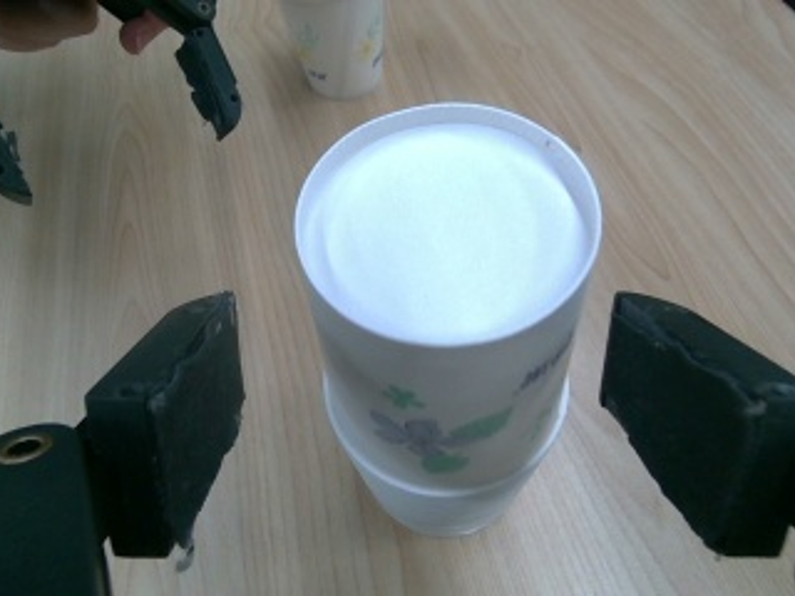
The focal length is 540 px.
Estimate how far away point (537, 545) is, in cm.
22.8
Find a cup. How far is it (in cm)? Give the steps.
Location: (448, 207)
Edges: (314, 320), (577, 320)
Span in the image = 577 - 314 = 263 px
Actual span ~ 5.2 cm
Depth = focal length * actual span / span in the image = 540 * 5.2 / 263 = 10.7 cm
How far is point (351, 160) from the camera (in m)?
0.115
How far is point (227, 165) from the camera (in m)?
0.357
